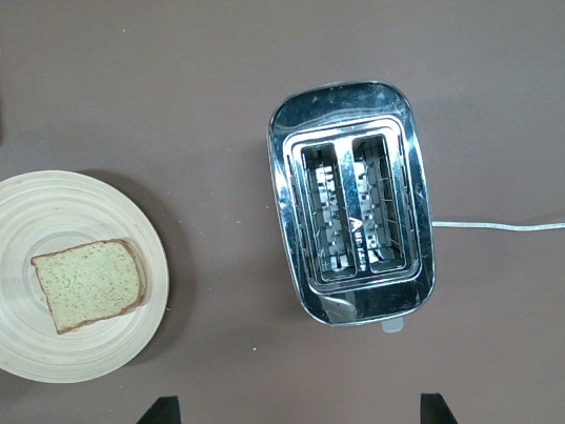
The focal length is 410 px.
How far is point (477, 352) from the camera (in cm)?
63.0
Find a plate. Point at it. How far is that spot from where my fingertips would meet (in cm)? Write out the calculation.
Where the fingertips would meet: at (300, 402), depth: about 16.4 cm
Plate: at (43, 213), depth: about 57.7 cm
Ahead = object depth - fingertip depth = 57.7 - 16.4 = 41.3 cm
Right of the fingertips: about -39.6 cm
Down from the fingertips: about -11.9 cm
Total distance = sqrt(ahead^2 + right^2 + down^2) = sqrt(41.3^2 + (-39.6)^2 + (-11.9)^2) = 58.4 cm
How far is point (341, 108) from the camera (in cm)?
40.1
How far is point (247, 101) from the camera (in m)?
0.577
